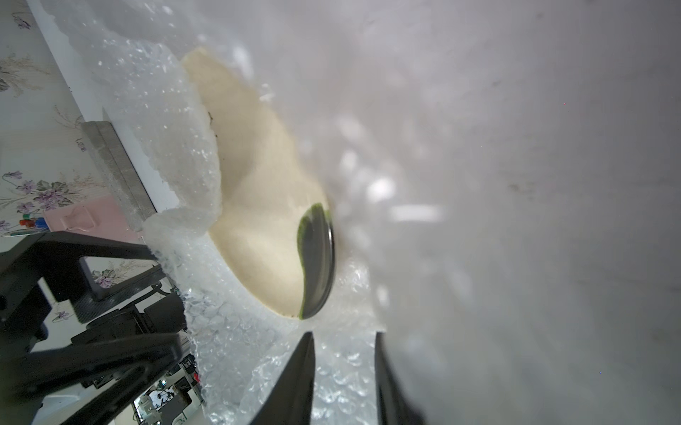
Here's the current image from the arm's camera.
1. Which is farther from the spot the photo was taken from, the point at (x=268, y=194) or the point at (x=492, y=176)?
The point at (x=268, y=194)
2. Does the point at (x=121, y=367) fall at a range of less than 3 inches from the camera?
No
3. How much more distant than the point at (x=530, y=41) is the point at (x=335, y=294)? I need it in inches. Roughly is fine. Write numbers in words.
Three inches
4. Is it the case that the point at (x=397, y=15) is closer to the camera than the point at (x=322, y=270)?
Yes
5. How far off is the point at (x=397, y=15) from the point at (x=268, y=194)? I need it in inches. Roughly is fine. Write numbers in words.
Four inches
